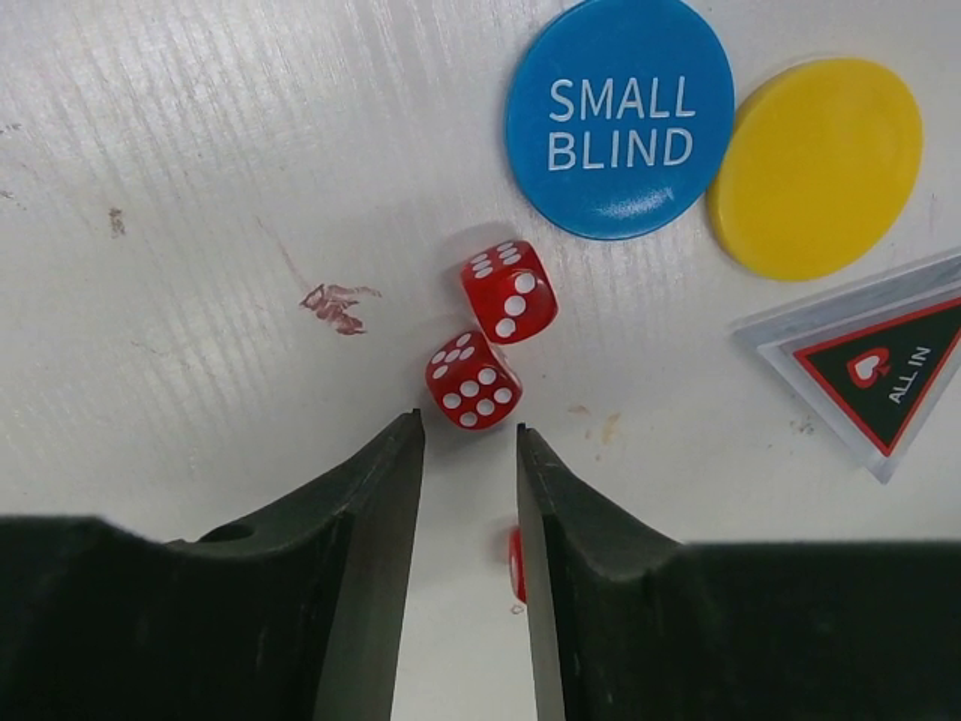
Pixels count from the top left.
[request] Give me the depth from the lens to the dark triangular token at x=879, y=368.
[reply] The depth of the dark triangular token at x=879, y=368 is 157mm.
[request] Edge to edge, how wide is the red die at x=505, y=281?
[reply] The estimated width of the red die at x=505, y=281 is 17mm.
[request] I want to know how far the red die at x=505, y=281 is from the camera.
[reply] The distance between the lens and the red die at x=505, y=281 is 124mm.
